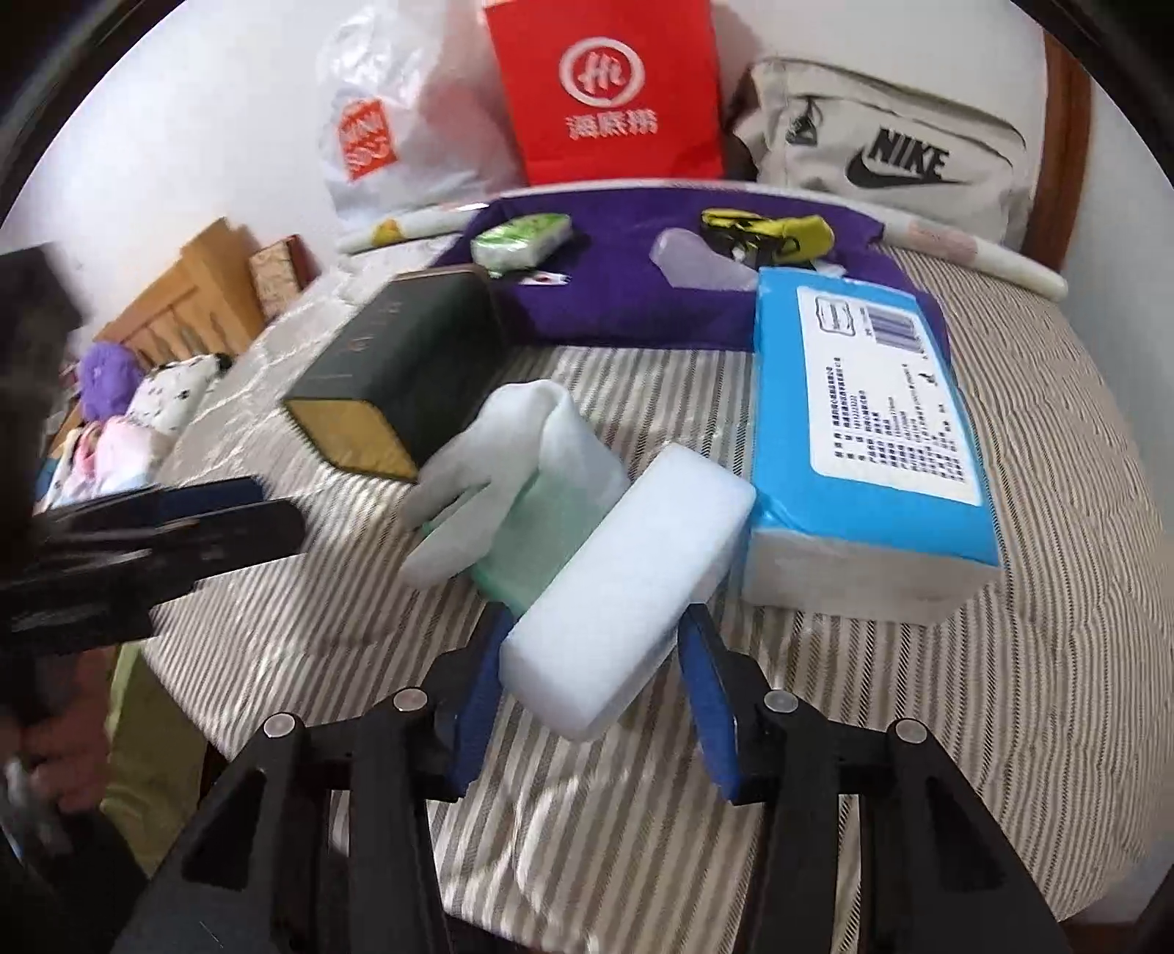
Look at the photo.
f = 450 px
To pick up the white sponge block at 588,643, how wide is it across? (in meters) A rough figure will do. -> 0.03 m
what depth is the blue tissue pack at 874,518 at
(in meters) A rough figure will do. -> 0.11 m
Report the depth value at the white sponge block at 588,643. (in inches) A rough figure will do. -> 4 in
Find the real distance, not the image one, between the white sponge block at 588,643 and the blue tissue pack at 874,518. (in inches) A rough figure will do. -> 3 in
